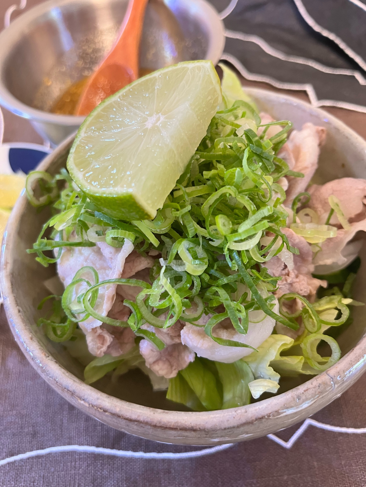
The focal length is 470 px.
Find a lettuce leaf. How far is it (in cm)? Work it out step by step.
Pixel: (277, 361)
Edge pixels: (243, 359), (317, 370)
Span in pixels = sqrt((317 - 243)^2 + (370 - 359)^2) = 75 px
Actual span ≈ 2.6 cm
Depth = focal length * actual span / span in pixels = 470 * 2.6 / 75 = 16.3 cm
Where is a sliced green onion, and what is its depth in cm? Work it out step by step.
Pixel: (313, 354)
Edge pixels: (303, 339), (335, 362)
Span in pixels = sqrt((335 - 303)^2 + (362 - 339)^2) = 39 px
Actual span ≈ 1.3 cm
Depth = focal length * actual span / span in pixels = 470 * 1.3 / 39 = 15.7 cm
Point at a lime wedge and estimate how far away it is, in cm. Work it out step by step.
Pixel: (145, 138)
Edge pixels: (90, 199), (210, 62)
Span in pixels = sqrt((210 - 90)^2 + (199 - 62)^2) = 182 px
Actual span ≈ 5.9 cm
Depth = focal length * actual span / span in pixels = 470 * 5.9 / 182 = 15.2 cm
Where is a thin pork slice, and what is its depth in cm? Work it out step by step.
Pixel: (102, 266)
Edge pixels: (92, 327), (98, 242)
Span in pixels = sqrt((98 - 92)^2 + (327 - 242)^2) = 85 px
Actual span ≈ 3.0 cm
Depth = focal length * actual span / span in pixels = 470 * 3.0 / 85 = 16.6 cm
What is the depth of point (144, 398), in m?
0.173
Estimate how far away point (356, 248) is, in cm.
18.4
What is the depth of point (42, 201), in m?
0.191
